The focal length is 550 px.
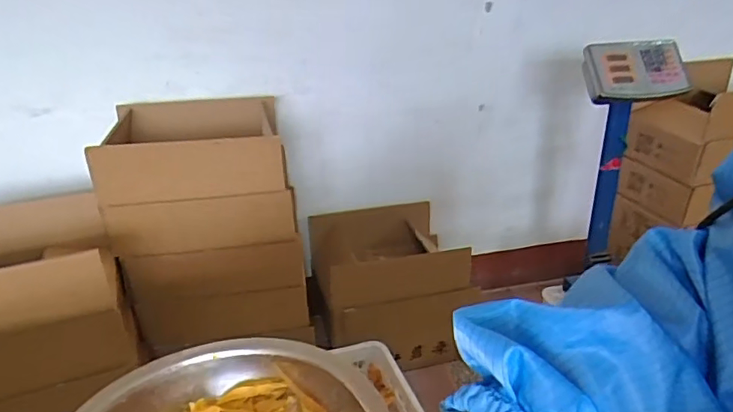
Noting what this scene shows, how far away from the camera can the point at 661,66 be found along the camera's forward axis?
1290mm

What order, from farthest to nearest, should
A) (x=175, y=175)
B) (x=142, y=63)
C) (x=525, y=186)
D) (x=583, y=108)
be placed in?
1. (x=525, y=186)
2. (x=583, y=108)
3. (x=142, y=63)
4. (x=175, y=175)

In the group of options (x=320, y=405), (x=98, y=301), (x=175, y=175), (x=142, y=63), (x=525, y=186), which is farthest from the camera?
(x=525, y=186)

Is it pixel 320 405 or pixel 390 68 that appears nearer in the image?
pixel 320 405

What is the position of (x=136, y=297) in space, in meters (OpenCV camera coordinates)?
(-0.552, 0.221, 1.311)

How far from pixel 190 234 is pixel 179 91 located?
1.505 feet

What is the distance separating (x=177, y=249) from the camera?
1279 mm

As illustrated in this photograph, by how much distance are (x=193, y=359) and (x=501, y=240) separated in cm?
161.8

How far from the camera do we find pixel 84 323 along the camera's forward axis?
42.57 inches

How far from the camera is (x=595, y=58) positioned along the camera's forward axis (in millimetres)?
1295

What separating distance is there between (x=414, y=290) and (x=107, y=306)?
78.7 centimetres

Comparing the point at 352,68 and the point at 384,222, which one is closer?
the point at 352,68

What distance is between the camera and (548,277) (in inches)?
80.03

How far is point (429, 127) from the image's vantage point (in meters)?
1.753

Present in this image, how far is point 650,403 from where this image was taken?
0.990 feet

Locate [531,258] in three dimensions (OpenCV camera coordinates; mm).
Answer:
(604, 193, 1995)

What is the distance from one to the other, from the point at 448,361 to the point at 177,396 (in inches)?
48.67

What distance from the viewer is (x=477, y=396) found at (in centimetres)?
30.8

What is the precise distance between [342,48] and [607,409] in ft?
4.177

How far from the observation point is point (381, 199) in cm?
186.6

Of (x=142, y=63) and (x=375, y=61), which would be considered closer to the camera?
(x=142, y=63)

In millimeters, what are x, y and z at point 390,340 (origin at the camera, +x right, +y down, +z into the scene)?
(69, 394, 1598)

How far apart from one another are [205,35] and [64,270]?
65.1cm
